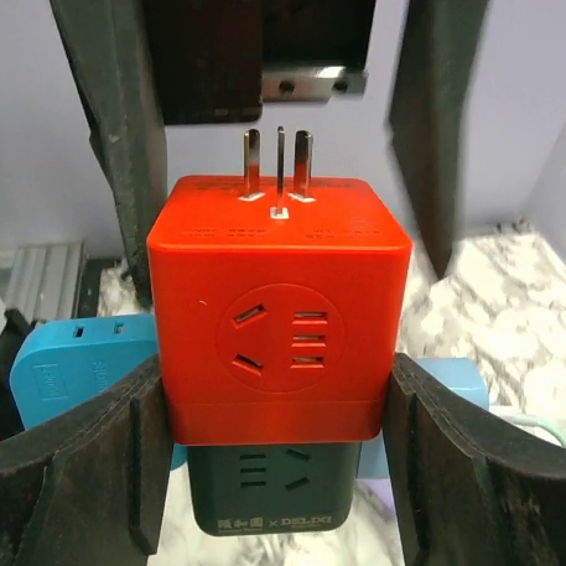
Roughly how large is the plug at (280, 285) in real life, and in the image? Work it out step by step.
True size ≈ 7.7 cm
Opposite edges: (277, 176), (285, 442)
Size in the image = sqrt((285 - 277)^2 + (442 - 176)^2) = 266 px
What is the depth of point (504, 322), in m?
0.678
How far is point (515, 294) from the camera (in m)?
0.716
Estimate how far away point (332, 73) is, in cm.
17.5
